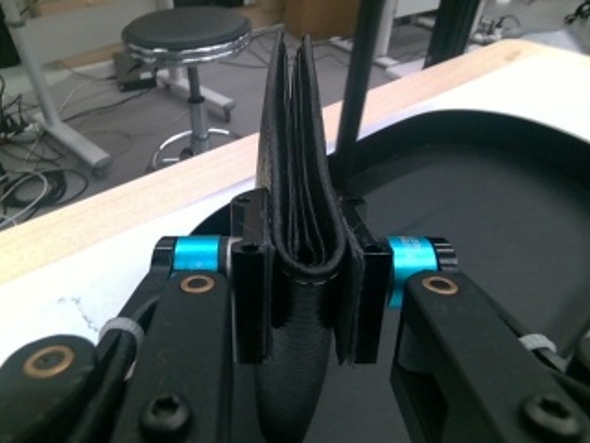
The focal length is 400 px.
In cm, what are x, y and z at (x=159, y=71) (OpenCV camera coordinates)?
(-63.7, -70.5, 182.5)

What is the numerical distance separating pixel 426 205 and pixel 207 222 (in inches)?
5.74

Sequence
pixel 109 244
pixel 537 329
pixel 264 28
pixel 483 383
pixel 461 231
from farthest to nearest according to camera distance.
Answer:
pixel 264 28, pixel 461 231, pixel 109 244, pixel 537 329, pixel 483 383

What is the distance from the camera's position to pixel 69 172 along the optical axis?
130.7cm

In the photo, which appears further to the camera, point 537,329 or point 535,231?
point 535,231

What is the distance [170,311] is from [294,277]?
30 millimetres

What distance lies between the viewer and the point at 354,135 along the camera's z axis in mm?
233

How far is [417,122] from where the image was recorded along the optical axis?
0.960 ft

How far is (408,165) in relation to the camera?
295 millimetres

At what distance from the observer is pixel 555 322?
20.6 centimetres

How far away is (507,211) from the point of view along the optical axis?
0.27m

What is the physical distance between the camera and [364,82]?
0.693ft

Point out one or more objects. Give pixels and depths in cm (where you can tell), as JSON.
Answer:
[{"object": "wallet", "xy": [294, 130]}, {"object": "black post", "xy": [358, 83], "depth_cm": 21.1}]

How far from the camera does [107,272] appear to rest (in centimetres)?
21.2

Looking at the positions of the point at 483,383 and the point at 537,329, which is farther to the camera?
the point at 537,329

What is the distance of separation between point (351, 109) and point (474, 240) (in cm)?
10.7

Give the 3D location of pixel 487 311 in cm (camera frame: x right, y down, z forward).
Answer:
(3.2, 1.5, 6.9)

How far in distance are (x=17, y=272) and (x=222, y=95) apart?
1733 mm
